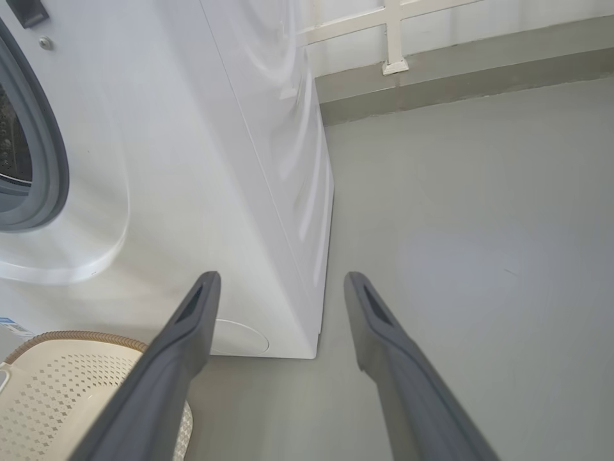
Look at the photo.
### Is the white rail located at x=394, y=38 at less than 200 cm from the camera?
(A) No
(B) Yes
B

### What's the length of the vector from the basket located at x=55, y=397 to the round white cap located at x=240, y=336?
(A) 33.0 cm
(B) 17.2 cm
A

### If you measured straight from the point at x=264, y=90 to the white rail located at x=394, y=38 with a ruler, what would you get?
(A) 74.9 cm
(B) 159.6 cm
A

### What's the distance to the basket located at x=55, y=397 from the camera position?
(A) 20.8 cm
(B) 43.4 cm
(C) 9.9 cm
B

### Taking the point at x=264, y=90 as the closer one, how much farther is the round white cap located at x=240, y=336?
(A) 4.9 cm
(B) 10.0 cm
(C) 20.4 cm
B

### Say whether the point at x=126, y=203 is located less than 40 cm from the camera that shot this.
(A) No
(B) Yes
B

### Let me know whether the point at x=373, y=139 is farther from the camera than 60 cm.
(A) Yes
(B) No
A

